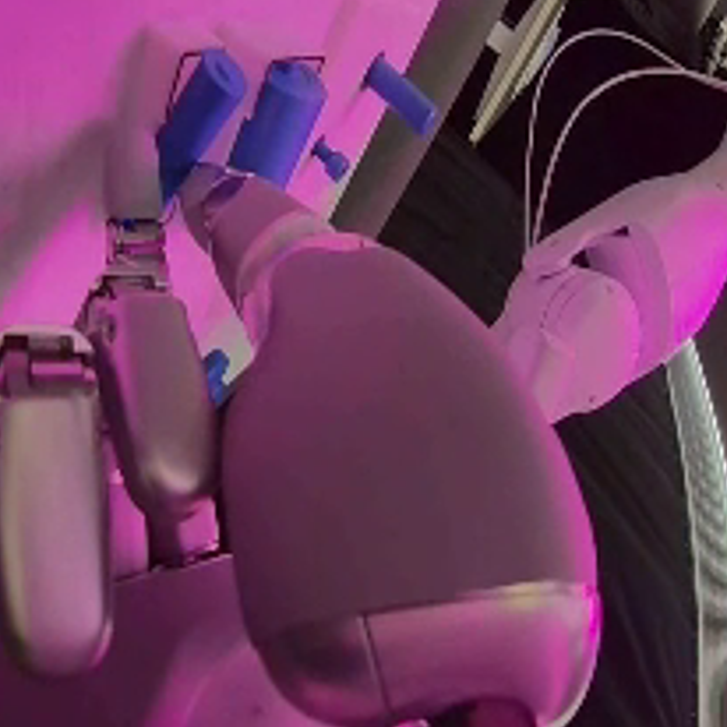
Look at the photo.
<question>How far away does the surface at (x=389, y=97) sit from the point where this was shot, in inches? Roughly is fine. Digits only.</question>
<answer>10</answer>
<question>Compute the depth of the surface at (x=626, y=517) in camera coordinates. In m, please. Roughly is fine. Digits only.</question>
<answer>1.69</answer>
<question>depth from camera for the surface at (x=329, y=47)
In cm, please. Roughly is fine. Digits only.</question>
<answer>19</answer>
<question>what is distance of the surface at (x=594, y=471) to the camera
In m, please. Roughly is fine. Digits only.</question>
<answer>1.71</answer>
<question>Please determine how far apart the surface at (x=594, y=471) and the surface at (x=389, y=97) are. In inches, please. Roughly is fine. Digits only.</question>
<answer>69</answer>
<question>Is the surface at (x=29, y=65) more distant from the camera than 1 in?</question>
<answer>Yes</answer>
